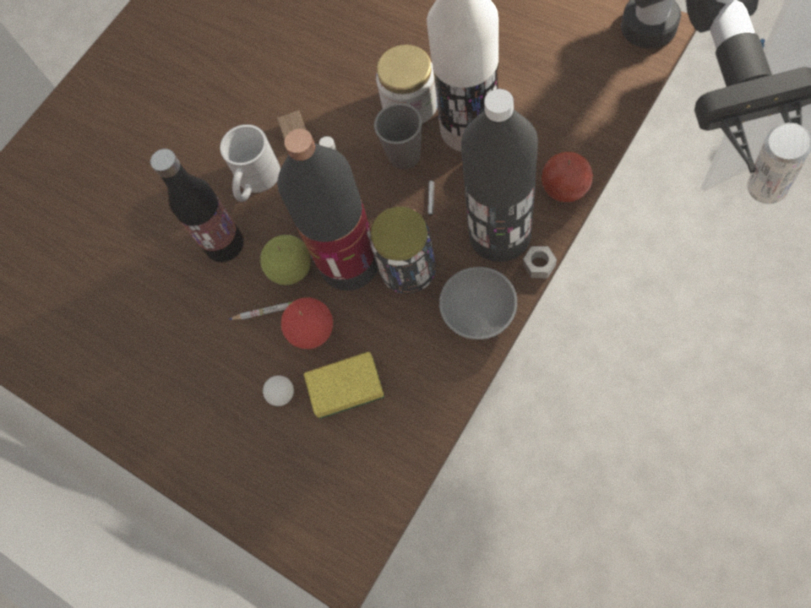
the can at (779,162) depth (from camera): 951 millimeters.
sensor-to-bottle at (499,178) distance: 911 millimeters.
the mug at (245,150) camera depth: 1209 millimeters.
